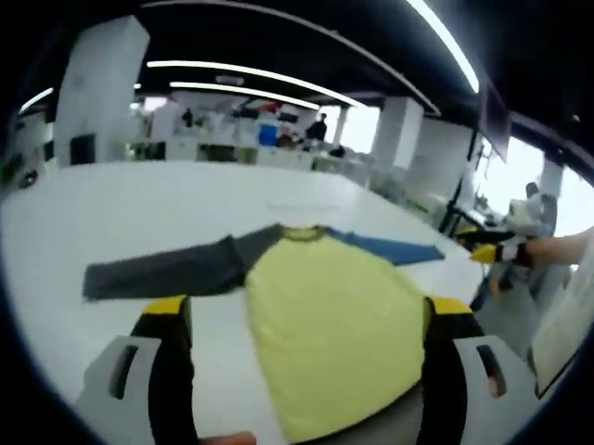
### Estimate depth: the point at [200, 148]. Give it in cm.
Looks like 223.3 centimetres.

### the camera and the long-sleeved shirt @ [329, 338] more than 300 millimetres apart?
No.

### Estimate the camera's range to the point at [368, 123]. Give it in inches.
Roughly 217.6 inches from the viewpoint.

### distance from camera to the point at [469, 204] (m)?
Around 0.845 metres.

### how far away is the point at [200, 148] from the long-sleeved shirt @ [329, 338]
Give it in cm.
Roughly 266.5 centimetres.

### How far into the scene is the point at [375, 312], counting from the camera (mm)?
297 millimetres, roughly.

